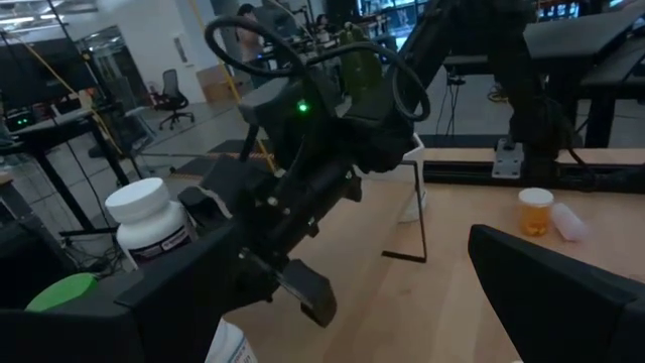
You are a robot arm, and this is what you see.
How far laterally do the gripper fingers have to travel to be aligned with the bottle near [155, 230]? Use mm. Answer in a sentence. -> To be in line with the bottle near [155, 230], the fingertips should slide 162 millimetres to the left.
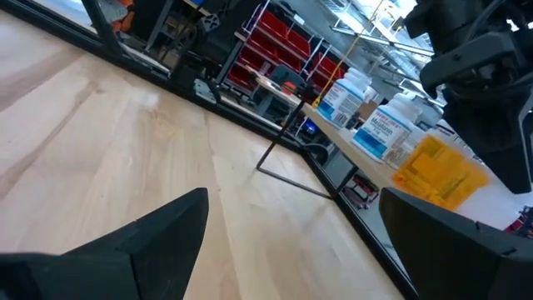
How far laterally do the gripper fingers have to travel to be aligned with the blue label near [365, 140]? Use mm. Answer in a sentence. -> To be in line with the blue label near [365, 140], the fingertips should slide 114 millimetres to the right.
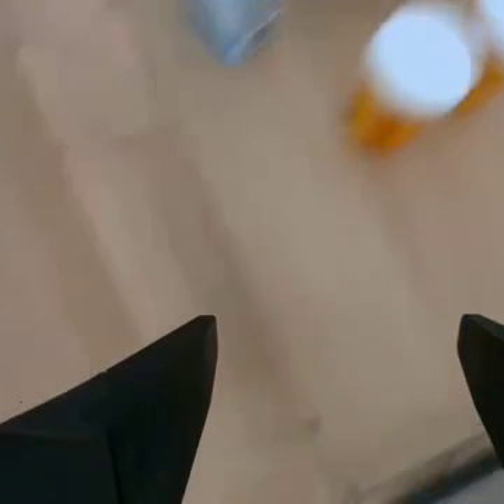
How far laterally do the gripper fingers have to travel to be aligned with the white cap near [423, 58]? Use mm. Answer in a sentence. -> To be in line with the white cap near [423, 58], the fingertips should slide 38 millimetres to the right.
